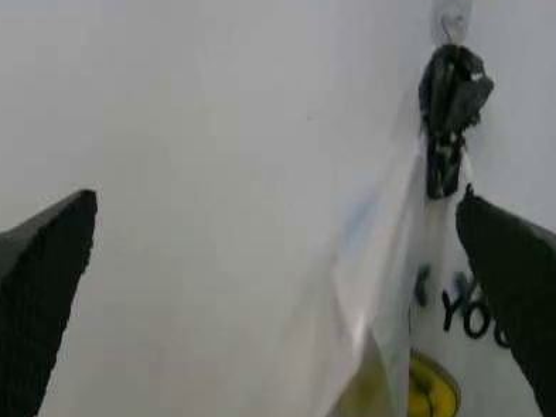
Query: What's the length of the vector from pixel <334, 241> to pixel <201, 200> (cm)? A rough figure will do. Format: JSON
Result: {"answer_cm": 14}
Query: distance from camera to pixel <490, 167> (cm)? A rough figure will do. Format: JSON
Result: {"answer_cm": 50}
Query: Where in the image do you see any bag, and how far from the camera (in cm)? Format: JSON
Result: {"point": [452, 375], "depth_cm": 48}
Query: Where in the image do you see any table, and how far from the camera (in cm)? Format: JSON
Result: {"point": null, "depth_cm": null}
